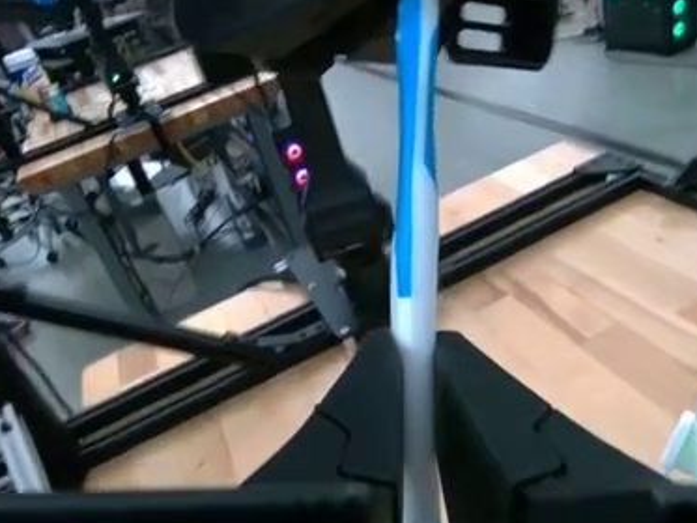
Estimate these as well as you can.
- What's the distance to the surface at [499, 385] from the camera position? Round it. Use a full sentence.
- The surface at [499, 385] has a depth from the camera of 3 in.
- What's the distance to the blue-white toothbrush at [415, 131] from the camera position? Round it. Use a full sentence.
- The blue-white toothbrush at [415, 131] has a depth from the camera of 4 in.
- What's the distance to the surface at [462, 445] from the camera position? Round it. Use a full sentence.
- The surface at [462, 445] has a depth from the camera of 3 in.
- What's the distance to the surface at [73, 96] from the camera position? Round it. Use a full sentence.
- The surface at [73, 96] has a depth from the camera of 87 in.
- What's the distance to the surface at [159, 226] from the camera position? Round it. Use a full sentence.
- The surface at [159, 226] has a depth from the camera of 115 in.
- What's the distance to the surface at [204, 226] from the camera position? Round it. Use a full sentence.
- The surface at [204, 226] has a depth from the camera of 109 in.
